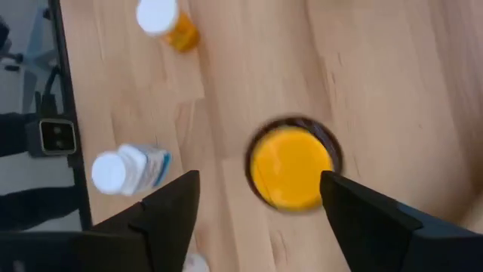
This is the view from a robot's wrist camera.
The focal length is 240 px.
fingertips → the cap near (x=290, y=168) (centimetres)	3
